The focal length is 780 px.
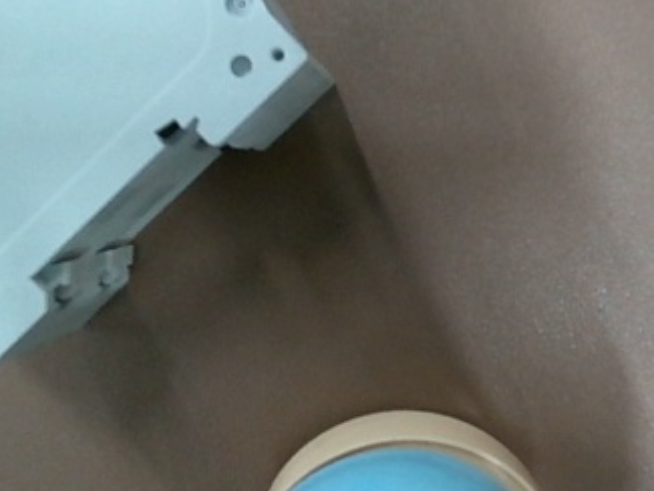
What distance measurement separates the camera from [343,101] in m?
0.153

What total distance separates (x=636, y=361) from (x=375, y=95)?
75 mm

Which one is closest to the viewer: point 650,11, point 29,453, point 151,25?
point 151,25

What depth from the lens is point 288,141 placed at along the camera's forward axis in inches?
6.12

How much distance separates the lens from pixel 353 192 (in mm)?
155

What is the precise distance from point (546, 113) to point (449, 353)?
51mm

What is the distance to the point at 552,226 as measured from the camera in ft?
0.492

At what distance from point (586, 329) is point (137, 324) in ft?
0.295

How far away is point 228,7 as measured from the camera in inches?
4.73

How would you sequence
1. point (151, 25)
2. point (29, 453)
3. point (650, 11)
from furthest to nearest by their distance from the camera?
point (29, 453)
point (650, 11)
point (151, 25)

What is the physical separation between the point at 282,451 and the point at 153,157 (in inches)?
2.72

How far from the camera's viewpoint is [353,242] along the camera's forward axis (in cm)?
15.6

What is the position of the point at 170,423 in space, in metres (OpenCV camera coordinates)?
(-0.031, 0.036, 0.164)

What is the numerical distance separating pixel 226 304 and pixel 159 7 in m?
0.061

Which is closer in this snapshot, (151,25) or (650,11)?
(151,25)

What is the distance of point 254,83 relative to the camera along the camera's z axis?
0.121 metres

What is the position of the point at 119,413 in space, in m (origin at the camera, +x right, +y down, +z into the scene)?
(-0.041, 0.034, 0.165)

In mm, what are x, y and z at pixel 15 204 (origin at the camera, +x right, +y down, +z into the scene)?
(-47, -6, 127)

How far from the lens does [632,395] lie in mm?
151

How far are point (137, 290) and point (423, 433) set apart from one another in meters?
0.063

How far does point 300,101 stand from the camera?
142mm

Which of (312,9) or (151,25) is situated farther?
(312,9)
